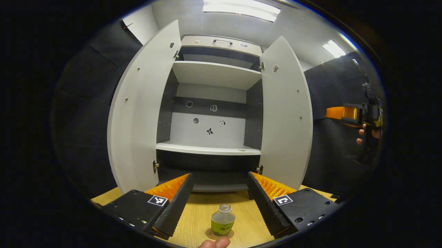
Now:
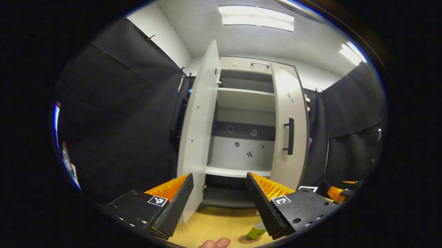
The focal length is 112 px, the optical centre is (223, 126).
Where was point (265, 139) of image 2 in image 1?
[227, 115]
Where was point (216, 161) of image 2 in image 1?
[173, 137]
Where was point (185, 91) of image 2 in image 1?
hidden
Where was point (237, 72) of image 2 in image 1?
[198, 48]
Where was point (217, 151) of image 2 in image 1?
[175, 127]
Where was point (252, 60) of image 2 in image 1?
[216, 38]
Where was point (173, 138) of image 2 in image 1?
hidden
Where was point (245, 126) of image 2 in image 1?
[204, 101]
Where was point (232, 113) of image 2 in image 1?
[191, 88]
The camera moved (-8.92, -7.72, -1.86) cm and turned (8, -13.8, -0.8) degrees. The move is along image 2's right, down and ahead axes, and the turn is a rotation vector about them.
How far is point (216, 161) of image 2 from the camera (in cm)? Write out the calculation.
Same point in image 1: (173, 137)
Lens distortion: too large to triangulate
Estimated depth ≈ 68.4 cm
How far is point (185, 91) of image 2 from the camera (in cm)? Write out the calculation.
Same point in image 1: hidden, so can't triangulate
Estimated depth ≈ 123.7 cm
